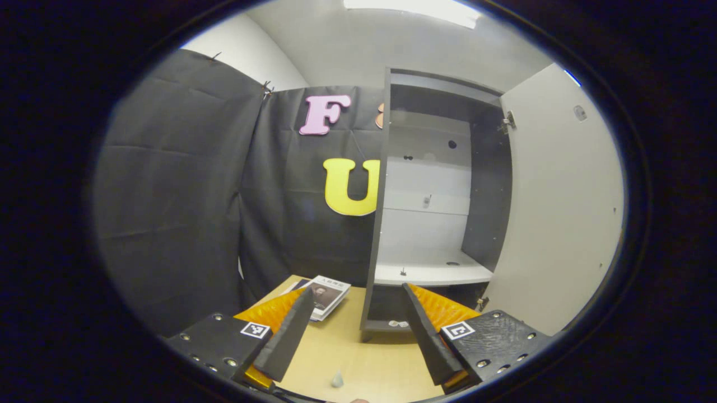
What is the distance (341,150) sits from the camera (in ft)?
3.03

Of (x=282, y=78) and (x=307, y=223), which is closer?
(x=307, y=223)

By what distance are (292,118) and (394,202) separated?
33.47 inches

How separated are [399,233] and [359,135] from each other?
24.88 inches

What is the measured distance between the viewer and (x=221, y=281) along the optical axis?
0.68 m

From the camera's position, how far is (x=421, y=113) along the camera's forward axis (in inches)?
25.93

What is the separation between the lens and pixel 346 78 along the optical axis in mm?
2128

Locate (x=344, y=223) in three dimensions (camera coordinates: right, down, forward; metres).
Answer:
(-0.066, 0.112, 0.901)

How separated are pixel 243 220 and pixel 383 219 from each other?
2.627 feet

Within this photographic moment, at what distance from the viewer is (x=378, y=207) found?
385 millimetres

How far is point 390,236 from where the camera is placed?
0.70 metres

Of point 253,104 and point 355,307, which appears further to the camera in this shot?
point 253,104

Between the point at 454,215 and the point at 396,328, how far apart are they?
0.54 m

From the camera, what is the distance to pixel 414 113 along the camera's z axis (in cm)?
66.6

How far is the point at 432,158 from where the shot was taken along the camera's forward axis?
0.67 meters

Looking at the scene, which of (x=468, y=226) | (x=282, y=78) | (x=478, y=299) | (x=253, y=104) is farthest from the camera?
(x=282, y=78)

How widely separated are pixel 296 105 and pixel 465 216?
1195 millimetres

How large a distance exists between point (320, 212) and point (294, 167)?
0.32m

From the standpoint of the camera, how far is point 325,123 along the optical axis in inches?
37.04

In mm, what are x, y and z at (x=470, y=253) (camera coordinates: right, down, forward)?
(441, 218, 574)

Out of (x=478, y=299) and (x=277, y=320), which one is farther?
(x=478, y=299)

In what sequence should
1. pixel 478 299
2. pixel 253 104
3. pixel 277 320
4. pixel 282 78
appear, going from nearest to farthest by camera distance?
pixel 277 320, pixel 478 299, pixel 253 104, pixel 282 78

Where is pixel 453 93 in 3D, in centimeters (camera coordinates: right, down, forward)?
(30.2, -39.6, 39.5)
